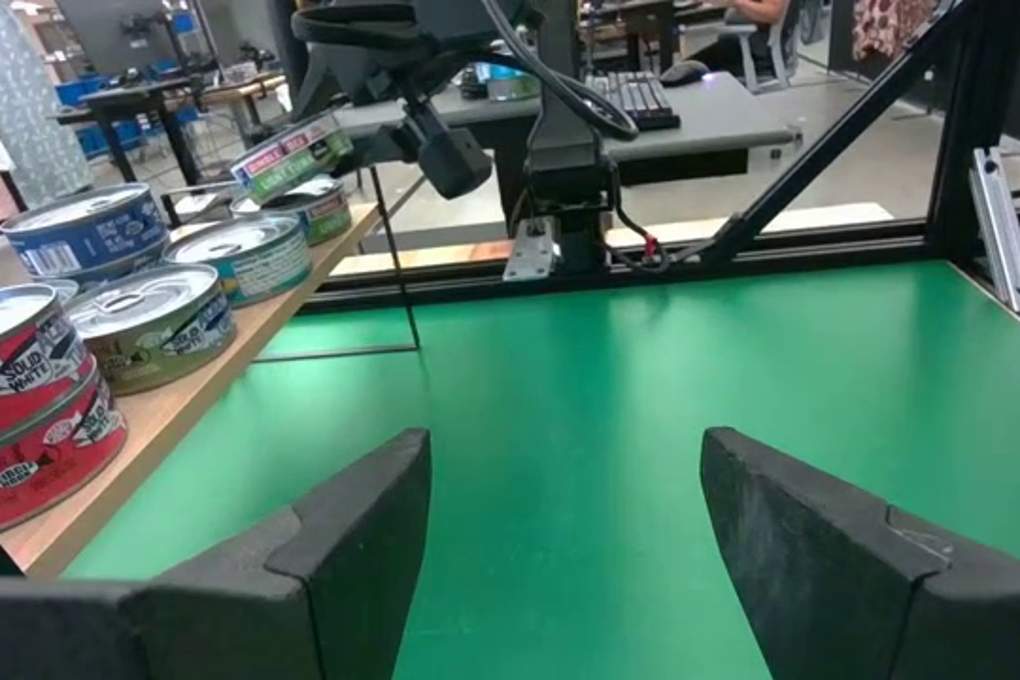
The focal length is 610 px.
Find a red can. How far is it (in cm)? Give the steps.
Location: (10, 478)
Edge pixels: (2, 438), (44, 508)
Span in pixels = √((44 − 2)² + (508 − 438)²) = 82 px
Physical span ≈ 3.0 cm
Distance = focal length × physical span / span in pixels = 610 × 3.0 / 82 = 22.3 cm
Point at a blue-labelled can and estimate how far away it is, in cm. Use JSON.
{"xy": [254, 246], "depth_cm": 36.0}
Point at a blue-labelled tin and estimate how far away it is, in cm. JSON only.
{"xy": [85, 233], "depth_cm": 35.8}
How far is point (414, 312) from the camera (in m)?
0.67
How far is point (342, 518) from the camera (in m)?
0.07
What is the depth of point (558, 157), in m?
0.58
